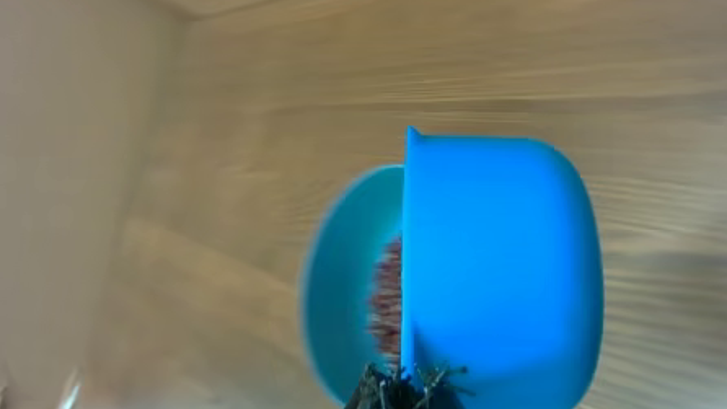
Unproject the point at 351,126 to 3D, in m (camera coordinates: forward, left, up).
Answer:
(0.582, 0.011, 0.085)

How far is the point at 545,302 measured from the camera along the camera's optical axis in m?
0.104

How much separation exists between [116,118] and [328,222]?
0.727 m

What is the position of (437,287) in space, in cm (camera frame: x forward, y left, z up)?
(10.9, -1.6, -1.7)

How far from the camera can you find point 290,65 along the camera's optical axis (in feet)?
2.323

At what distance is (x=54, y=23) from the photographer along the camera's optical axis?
2.917 feet

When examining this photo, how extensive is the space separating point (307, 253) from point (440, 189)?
1.568 feet

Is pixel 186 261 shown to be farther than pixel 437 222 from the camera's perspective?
Yes

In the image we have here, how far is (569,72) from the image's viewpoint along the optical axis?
0.396 meters

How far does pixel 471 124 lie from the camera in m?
0.457

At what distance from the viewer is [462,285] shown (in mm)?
108

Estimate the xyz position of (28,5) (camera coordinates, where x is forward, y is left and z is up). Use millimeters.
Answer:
(862, 507, 304)

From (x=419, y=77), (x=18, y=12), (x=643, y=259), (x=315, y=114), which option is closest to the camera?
(x=643, y=259)

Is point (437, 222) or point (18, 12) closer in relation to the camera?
point (437, 222)

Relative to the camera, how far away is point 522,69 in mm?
431

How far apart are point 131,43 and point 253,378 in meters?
0.667

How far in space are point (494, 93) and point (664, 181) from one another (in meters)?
0.168

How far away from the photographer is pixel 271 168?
0.684 metres

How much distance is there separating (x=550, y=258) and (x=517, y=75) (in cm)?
35.8

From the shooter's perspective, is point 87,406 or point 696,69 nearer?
point 696,69

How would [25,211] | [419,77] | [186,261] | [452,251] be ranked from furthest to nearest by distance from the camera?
[25,211]
[186,261]
[419,77]
[452,251]

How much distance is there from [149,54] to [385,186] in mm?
774

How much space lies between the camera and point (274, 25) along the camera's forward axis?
2.522ft
